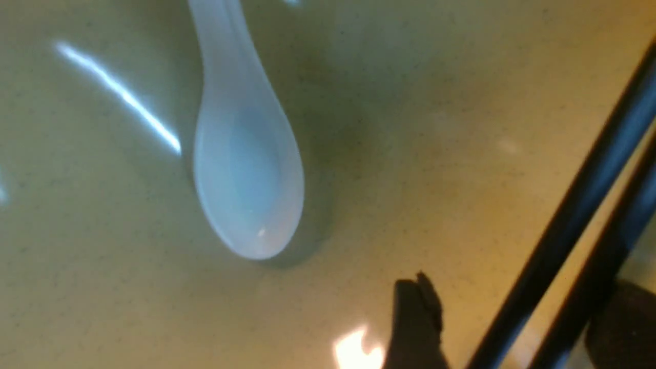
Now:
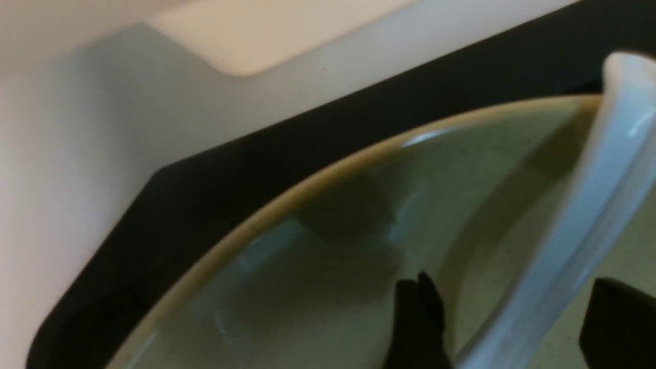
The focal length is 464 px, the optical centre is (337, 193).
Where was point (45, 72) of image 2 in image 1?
out of view
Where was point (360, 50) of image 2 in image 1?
out of view
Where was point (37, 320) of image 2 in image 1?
out of view
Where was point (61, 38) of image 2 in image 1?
out of view
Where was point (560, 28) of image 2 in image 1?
out of view
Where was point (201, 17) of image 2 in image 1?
out of view
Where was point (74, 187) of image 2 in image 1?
out of view
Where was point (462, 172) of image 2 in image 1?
out of view
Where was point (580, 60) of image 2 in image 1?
out of view
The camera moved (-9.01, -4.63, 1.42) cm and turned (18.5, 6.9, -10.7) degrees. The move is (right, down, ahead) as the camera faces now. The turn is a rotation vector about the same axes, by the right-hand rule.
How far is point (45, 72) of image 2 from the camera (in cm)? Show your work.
In image 1: out of view, so can't triangulate
Depth by eye ~ 17.4 cm
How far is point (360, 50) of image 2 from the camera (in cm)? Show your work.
In image 1: out of view, so can't triangulate
Depth by eye ~ 17.6 cm
